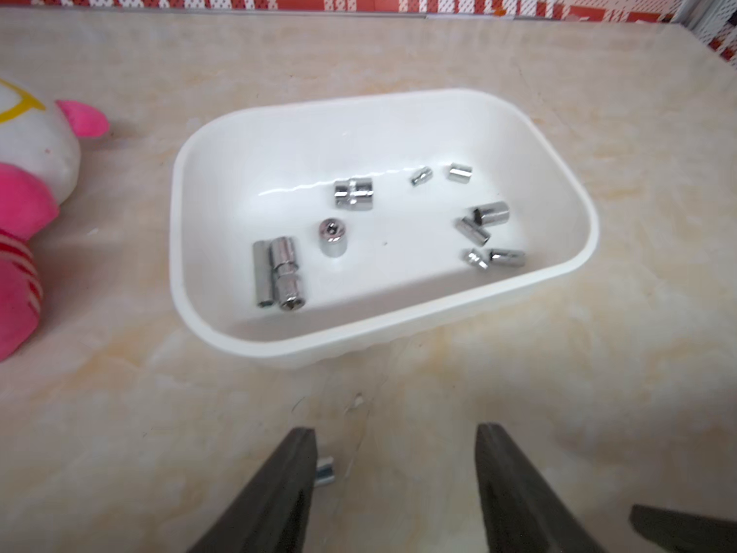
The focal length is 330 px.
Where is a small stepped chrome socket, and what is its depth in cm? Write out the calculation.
Position in the image: (511, 258)
Edge pixels: (488, 256), (525, 259)
Size in pixels = √((525 - 488)² + (259 - 256)²) = 37 px
Actual size ≈ 2.9 cm
Depth = focal length · actual size / size in pixels = 330 · 2.9 / 37 = 25.9 cm
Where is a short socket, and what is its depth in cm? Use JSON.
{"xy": [332, 230], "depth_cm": 23.7}
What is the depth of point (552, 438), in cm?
20.0
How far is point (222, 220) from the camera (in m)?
0.233
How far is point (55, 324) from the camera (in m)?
0.201
